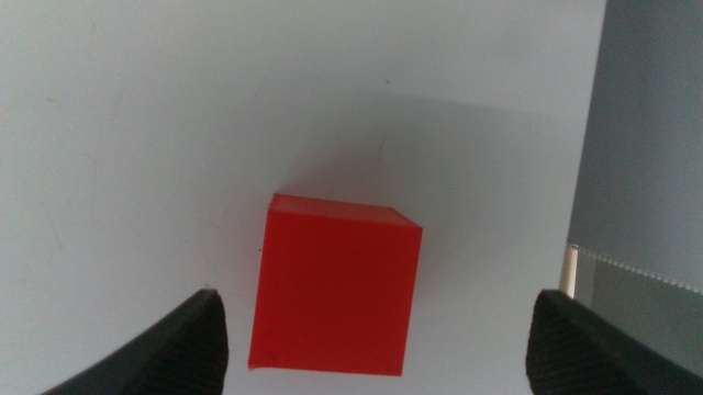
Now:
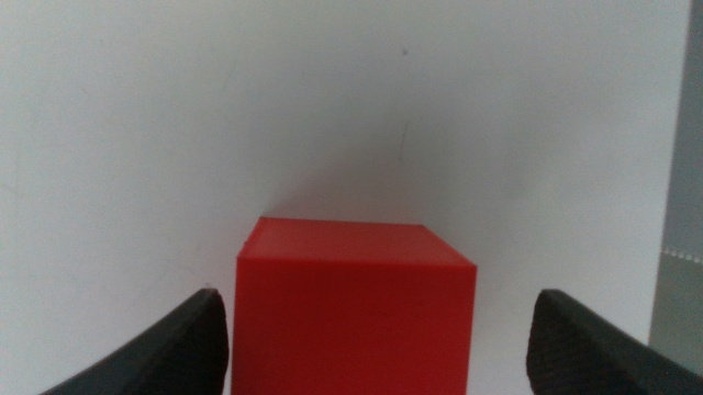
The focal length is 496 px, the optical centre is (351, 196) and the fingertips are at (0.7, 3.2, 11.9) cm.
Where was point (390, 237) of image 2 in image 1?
[367, 211]
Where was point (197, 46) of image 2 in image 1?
[237, 66]
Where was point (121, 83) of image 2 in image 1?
[179, 88]
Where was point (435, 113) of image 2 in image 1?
[406, 127]
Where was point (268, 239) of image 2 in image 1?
[285, 203]
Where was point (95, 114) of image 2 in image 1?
[158, 110]
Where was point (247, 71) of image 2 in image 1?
[273, 87]
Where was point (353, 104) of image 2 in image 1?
[347, 116]
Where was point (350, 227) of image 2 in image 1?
[340, 204]
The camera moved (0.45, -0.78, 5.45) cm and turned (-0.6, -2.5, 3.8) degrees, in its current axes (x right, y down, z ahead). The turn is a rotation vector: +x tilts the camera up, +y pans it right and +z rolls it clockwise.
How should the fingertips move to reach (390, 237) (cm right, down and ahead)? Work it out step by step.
Same point in image 1: (367, 211)
Lens distortion: small
Corrected for the turn = (367, 211) rotated by (0.6, 2.5, -3.8) degrees = (389, 204)
Parallax in y = 204 − 237 = -33 px
Pixels from centre = 204 − 196 = 8 px
Depth = (focal length × move down − pixels from centre × move ahead) / parallax = (496 × (-0.78) − 8 × 5.45) / (-33) = (-386.88 − 43.6) / (-33) = -430.48 / (-33) = 13.0 cm
Right of the camera = (x − centre x) × depth / focal length = (390 − 351) × 13.0 / 496 = 1.0 cm
Down from the camera = (y − centre y) × depth / focal length = (237 − 196) × 13.0 / 496 = 1.1 cm
From the fingertips = (right, down, depth) − fingertips = (1.0, 1.1, 13.0) − (0.7, 3.2, 11.9) = (0.3, -2.1, 1.1) cm
Would closing now pinch that exact spot? no
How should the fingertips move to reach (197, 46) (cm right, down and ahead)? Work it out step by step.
Same point in image 1: (237, 66)
Lens distortion: small
Corrected for the turn = (237, 66) rotated by (0.6, 2.5, -3.8) degrees = (251, 69)
Parallax in x = 251 − 197 = 54 px
Pixels from centre = 251 − 351 = -100 px
Depth = (focal length × move right − pixels from centre × move ahead) / parallax = (496 × 0.45 − (-100) × 5.45) / 54 = (223.2 − (-545)) / 54 = 768.2 / 54 = 14.2 cm
Right of the camera = (x − centre x) × depth / focal length = (197 − 351) × 14.2 / 496 = -4.4 cm
Down from the camera = (y − centre y) × depth / focal length = (46 − 196) × 14.2 / 496 = -4.3 cm
From the fingertips = (right, down, depth) − fingertips = (-4.4, -4.3, 14.2) − (0.7, 3.2, 11.9) = (-5.1, -7.5, 2.3) cm
Would closing now pinch that exact spot? no
